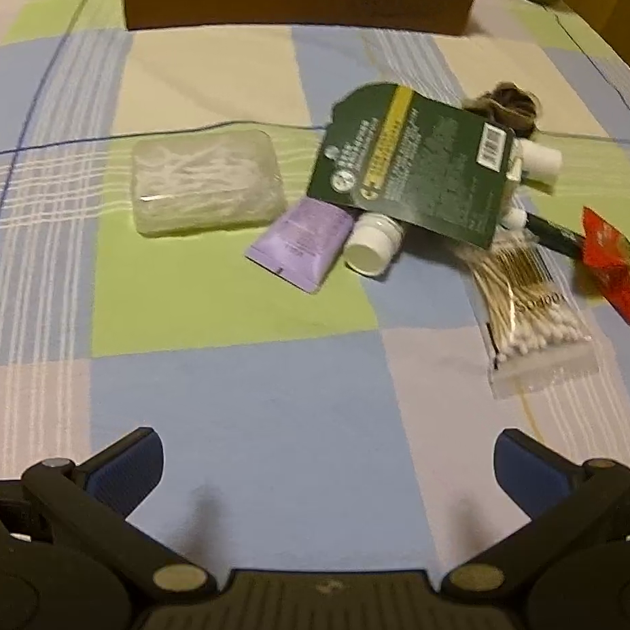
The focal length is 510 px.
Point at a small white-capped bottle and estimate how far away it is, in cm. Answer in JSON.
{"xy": [372, 244], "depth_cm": 26.3}
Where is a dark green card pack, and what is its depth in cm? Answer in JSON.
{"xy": [418, 162], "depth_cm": 28.0}
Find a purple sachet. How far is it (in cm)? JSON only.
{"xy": [303, 244], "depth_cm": 27.5}
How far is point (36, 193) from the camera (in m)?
0.280
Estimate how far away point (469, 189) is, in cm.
27.6
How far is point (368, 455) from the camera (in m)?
0.227
